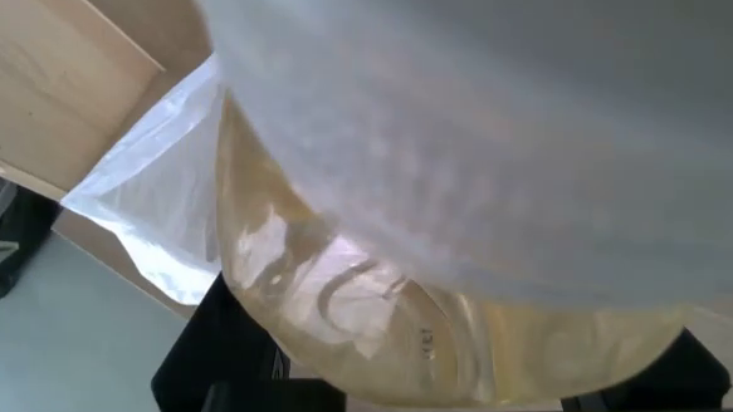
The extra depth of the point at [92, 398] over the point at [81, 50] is 59.3 centimeters.
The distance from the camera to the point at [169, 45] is 73.4 centimeters.
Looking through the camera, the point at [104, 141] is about 72.6 centimeters away.
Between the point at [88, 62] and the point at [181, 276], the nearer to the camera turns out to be the point at [181, 276].
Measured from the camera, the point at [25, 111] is 63.3 centimeters away.
